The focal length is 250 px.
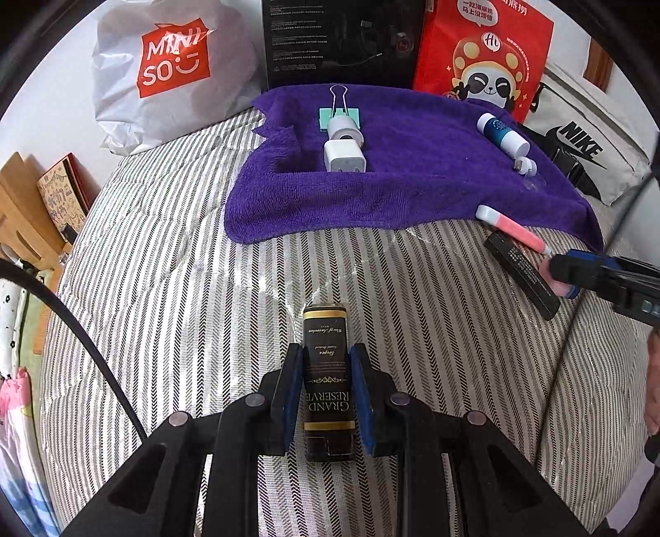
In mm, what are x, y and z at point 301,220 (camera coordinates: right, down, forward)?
(-16, -42, 159)

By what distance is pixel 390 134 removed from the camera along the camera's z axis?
8.95 inches

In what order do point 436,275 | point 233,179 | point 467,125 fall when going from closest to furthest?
point 436,275 → point 233,179 → point 467,125

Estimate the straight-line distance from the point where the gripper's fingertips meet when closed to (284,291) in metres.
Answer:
0.042

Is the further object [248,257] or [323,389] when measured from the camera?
[248,257]

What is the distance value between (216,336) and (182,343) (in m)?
0.022

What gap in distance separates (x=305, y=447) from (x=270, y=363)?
0.046 m

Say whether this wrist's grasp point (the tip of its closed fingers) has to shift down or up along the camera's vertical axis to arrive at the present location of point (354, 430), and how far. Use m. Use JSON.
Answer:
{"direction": "down", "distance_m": 0.031}

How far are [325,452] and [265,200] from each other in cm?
13.9

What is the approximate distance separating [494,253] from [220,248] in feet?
0.642

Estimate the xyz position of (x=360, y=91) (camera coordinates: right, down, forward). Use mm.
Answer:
(42, -239, 241)

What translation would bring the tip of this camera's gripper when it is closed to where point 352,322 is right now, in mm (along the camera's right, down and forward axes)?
(15, -15, 5)

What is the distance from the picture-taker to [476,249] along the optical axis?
0.529 feet

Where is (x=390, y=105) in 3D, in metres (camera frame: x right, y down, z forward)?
(0.081, -0.228, 0.253)

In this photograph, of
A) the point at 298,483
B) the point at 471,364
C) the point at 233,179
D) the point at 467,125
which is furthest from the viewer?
the point at 467,125

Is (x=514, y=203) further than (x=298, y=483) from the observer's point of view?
Yes

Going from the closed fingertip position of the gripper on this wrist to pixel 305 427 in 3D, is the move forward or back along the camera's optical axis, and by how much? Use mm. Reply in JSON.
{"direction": "back", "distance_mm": 28}

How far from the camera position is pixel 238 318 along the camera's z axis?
0.136m

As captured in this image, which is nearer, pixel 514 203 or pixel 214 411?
pixel 214 411

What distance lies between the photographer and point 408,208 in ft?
0.510

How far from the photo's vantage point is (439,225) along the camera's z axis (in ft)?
0.559

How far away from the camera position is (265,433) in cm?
7.0

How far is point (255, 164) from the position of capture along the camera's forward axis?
0.469 feet

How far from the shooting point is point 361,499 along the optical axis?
0.289ft

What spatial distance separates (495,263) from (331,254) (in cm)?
12.2

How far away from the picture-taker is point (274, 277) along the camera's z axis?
148 millimetres

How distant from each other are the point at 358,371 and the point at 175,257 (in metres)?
0.145
